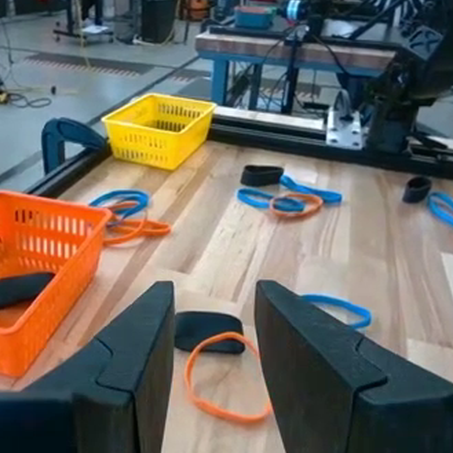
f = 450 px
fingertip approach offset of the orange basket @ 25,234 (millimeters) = 277
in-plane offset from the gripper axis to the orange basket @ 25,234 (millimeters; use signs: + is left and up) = [149, -89]
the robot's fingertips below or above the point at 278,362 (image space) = above
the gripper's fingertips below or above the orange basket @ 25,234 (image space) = below
